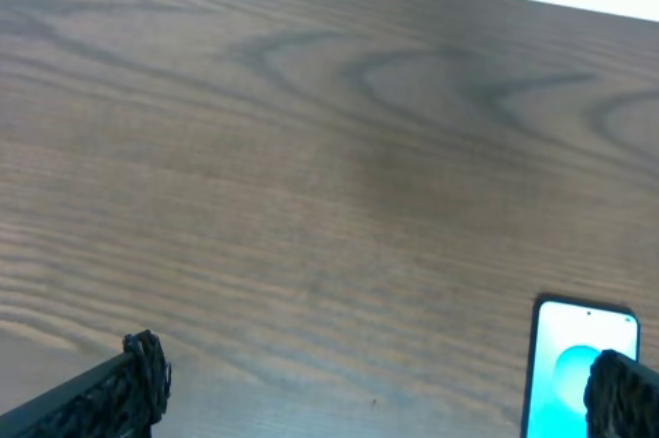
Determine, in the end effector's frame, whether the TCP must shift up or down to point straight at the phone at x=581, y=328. Move the gripper down.
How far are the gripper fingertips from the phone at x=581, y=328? About 272 mm from the phone at x=581, y=328.
